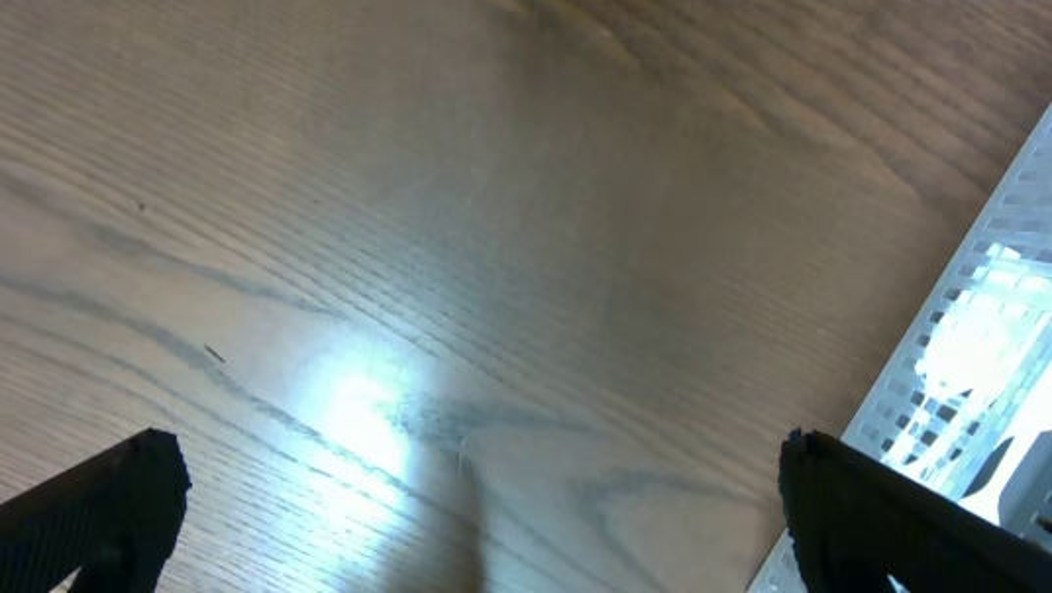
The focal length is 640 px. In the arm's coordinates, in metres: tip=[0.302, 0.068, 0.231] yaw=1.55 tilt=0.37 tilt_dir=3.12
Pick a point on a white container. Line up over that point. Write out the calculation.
White container: at (1021, 348)
Where the gripper would land: (474, 264)
Gap right in the image ≈ 0.278 m
Gap up in the image ≈ -0.039 m
Image right, in the arm's axes = (cos(yaw), sin(yaw)) = (cos(1.55), sin(1.55)) = (0.021, 1.000)
Image up, in the arm's axes = (-sin(yaw), cos(yaw)) = (-1.000, 0.021)
Move = gap right × image right + gap up × image up = 0.278 × (0.021, 1.000) + (-0.039) × (-1.000, 0.021) = (0.045, 0.277) m
Goal = tip + move = (0.302, 0.068) + (0.045, 0.277) = (0.347, 0.345) m
Length of the move = √(0.045² + 0.277²) = 0.281 m
Lined up before the move (within 0.02 m)? 0.281 ≥ 0.02, so no
